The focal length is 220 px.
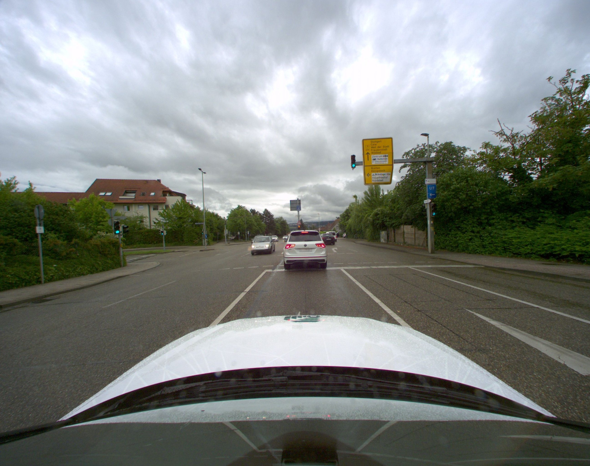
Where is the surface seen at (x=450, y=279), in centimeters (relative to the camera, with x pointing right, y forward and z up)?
(468, 683, -146)

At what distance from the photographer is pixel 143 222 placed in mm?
44431

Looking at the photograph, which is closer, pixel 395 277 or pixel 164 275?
pixel 395 277

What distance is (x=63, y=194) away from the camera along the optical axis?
44.8 meters

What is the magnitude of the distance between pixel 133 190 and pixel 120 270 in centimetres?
4298

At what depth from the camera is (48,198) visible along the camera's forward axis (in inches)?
526

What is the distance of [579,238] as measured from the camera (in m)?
9.13

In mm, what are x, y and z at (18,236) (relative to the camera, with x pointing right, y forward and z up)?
(-12266, 9656, -219)

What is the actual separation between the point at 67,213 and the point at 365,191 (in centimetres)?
2801

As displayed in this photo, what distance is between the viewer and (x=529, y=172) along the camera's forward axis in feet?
45.4

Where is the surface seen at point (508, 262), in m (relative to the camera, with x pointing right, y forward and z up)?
(9.29, 9.78, -1.34)

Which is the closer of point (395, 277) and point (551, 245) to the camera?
point (395, 277)

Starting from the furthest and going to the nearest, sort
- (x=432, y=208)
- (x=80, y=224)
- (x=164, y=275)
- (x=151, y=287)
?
(x=432, y=208), (x=80, y=224), (x=164, y=275), (x=151, y=287)

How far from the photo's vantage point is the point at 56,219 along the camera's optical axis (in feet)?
34.9

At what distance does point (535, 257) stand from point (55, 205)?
2380cm

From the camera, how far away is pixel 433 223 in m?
16.4

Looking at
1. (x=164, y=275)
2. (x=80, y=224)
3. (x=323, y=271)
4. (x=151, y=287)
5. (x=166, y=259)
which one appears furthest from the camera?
(x=166, y=259)

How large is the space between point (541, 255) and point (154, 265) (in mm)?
21464

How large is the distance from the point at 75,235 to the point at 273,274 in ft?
36.7

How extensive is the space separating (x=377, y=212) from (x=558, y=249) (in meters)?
16.6

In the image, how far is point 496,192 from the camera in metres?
12.1

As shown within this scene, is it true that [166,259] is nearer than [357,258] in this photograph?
No

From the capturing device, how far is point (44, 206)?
10.5m
